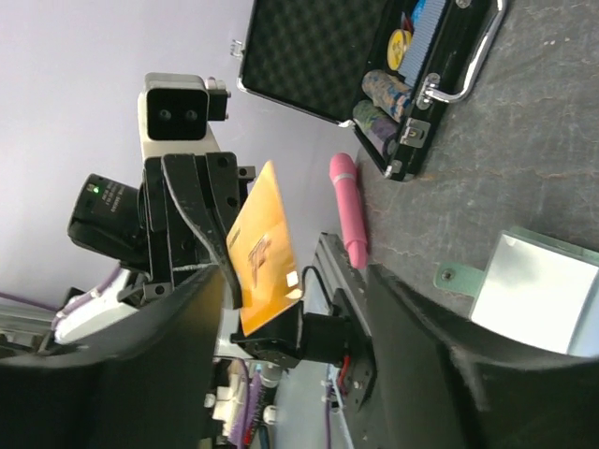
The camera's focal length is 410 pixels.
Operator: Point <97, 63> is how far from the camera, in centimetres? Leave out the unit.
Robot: 68.0
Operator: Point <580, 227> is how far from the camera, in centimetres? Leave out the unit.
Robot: 23.6
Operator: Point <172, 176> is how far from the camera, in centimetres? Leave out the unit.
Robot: 25.8
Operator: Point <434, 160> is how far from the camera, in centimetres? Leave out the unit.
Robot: 42.5
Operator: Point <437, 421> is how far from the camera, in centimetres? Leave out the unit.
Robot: 7.4
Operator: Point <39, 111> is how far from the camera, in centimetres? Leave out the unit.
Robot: 69.5
